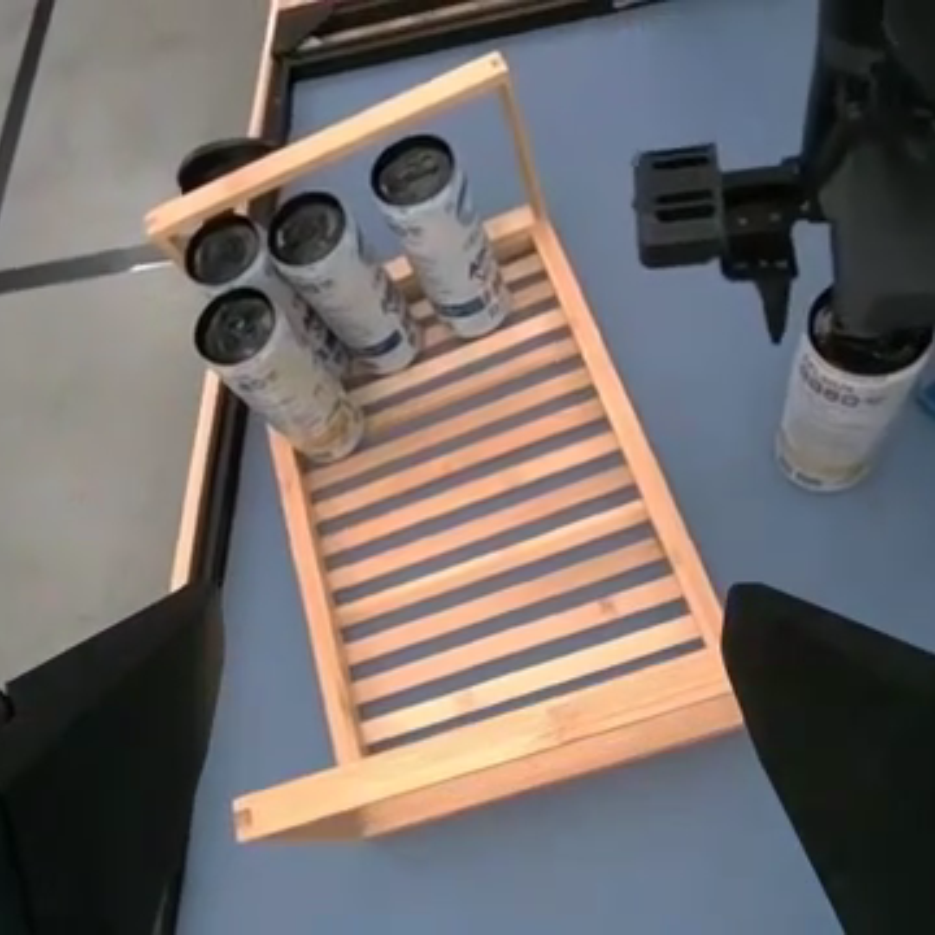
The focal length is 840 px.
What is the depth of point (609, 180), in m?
0.660
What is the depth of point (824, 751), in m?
0.086
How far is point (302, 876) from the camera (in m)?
0.534
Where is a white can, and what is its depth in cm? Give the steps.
Pixel: (328, 268)
Endpoints: (314, 305), (377, 264)
Size in pixels = √((377 - 314)² + (305 - 264)²) = 75 px
Real size ≈ 4.9 cm
Depth = focal length × real size / size in pixels = 840 × 4.9 / 75 = 54.9 cm
